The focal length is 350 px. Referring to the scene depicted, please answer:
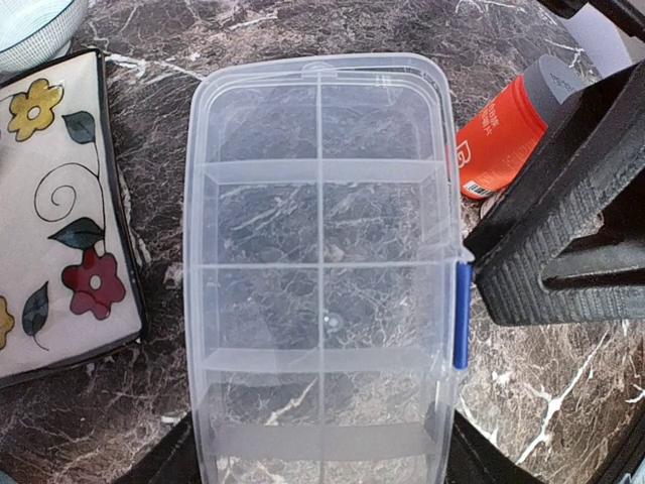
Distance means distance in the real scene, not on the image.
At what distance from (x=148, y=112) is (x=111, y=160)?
2.08 inches

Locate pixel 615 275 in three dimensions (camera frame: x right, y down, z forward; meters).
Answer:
(0.076, 0.008, 0.064)

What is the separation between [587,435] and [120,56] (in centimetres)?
50.1

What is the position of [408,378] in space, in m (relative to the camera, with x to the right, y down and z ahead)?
(0.021, 0.030, 0.072)

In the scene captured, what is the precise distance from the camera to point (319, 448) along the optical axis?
0.073 m

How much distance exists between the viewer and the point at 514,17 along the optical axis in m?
0.330

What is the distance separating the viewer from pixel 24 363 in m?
0.137

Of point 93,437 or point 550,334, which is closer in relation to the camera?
point 93,437

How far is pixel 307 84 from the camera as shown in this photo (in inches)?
3.01

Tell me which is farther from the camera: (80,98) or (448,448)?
(80,98)

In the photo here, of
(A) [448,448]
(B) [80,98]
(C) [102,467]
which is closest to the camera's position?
(A) [448,448]

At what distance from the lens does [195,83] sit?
0.707 feet

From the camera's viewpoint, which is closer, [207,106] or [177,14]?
[207,106]

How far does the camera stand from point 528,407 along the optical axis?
20.3 centimetres

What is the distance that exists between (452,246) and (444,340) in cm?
2.1

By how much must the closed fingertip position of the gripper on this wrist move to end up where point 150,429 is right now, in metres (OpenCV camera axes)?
(-0.093, 0.049, 0.066)

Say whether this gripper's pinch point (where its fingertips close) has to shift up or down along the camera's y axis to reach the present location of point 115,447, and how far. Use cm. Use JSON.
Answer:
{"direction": "down", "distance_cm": 6.2}

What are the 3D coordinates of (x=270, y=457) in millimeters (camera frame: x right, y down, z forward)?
(-11, 52, 73)

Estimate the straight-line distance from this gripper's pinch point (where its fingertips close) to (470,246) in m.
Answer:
0.071

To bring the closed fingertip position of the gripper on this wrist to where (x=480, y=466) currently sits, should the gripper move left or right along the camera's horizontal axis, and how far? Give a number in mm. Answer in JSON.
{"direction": "right", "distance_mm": 34}

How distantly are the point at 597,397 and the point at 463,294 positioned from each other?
298 millimetres

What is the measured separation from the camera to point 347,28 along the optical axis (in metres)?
0.256

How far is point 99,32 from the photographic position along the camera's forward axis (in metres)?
0.213

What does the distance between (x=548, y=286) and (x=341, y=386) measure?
0.177ft

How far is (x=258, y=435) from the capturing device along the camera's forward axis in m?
0.075

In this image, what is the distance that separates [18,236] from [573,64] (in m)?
0.618

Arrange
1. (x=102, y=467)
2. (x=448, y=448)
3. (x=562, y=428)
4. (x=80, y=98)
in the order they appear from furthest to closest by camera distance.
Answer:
(x=562, y=428)
(x=80, y=98)
(x=102, y=467)
(x=448, y=448)
